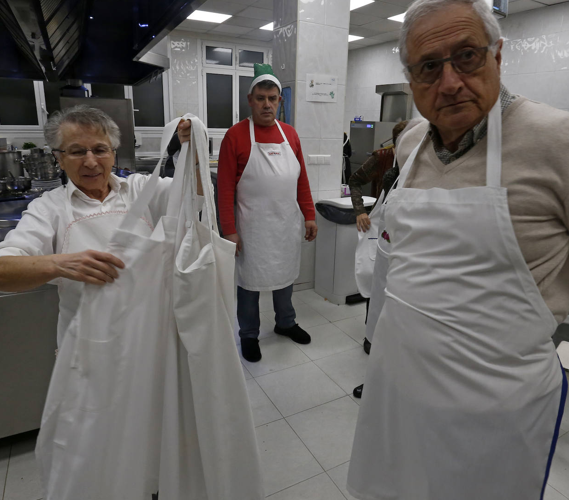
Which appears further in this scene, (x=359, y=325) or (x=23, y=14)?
(x=359, y=325)

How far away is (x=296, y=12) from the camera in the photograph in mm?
2885

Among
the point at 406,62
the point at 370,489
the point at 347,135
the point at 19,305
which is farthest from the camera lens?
the point at 347,135

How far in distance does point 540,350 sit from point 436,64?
641 millimetres

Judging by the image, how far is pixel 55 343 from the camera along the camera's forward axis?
1.61 m

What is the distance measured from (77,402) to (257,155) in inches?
64.9

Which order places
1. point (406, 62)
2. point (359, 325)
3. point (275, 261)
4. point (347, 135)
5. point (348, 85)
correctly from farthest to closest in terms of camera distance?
point (348, 85), point (347, 135), point (359, 325), point (275, 261), point (406, 62)

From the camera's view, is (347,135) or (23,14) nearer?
(23,14)

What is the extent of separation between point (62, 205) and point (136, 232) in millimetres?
284

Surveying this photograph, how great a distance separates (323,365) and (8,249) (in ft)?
6.15

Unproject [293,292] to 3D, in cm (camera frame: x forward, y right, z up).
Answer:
(352, 8, -38)

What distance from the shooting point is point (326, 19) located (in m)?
3.01

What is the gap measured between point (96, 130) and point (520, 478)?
1.35 meters

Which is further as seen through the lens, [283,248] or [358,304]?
[358,304]

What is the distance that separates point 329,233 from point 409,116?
4.10m

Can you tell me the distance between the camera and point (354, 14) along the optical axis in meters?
5.39

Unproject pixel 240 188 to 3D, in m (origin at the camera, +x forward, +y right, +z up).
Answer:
(2.31, -0.26, 0.36)

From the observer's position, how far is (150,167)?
5.06 meters

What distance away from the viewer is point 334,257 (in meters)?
3.22

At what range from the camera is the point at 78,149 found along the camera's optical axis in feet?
3.52

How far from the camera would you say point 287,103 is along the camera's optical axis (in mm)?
3096

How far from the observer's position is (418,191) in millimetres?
933

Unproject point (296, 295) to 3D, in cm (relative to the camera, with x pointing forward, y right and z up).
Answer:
(343, 10, -40)
